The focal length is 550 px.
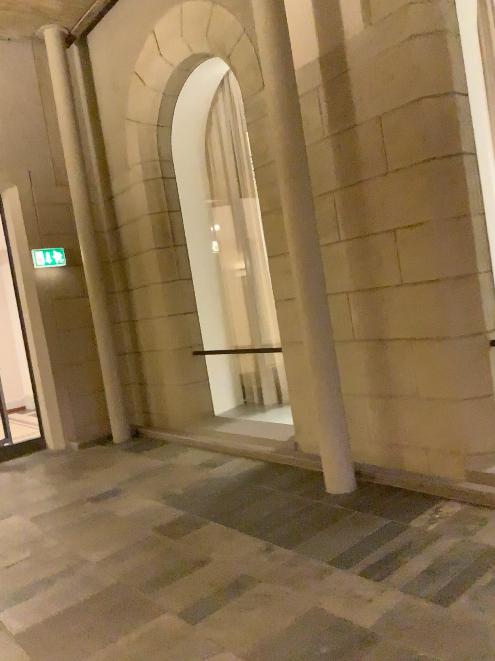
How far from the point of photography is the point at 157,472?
16.0ft

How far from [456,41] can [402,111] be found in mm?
515

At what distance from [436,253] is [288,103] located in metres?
1.41

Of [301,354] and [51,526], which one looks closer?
[51,526]

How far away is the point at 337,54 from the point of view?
396 cm

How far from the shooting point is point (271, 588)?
8.93 ft

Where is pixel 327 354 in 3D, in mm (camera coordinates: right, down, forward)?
(549, 206, 3721)

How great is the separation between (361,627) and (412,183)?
267 centimetres

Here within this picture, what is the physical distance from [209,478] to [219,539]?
1.19 m

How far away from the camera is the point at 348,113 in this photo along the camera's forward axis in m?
3.98

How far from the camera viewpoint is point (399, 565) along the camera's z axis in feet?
8.95

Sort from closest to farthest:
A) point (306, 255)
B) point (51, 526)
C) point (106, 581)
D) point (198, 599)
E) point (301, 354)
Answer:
point (198, 599) < point (106, 581) < point (306, 255) < point (51, 526) < point (301, 354)

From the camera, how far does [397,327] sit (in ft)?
13.0

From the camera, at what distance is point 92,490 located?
15.3 feet

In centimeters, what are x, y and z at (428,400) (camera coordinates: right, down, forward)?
(127, 54, 385)

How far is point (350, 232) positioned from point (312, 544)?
2227mm

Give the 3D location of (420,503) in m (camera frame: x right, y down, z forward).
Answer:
(1.09, 1.13, 3.45)

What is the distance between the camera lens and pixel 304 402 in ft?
15.6

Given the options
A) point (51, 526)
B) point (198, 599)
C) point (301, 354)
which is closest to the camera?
point (198, 599)

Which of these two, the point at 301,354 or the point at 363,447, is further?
the point at 301,354

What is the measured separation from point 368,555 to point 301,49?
3518 mm

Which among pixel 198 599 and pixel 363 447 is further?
pixel 363 447

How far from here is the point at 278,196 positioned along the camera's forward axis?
4.50 meters
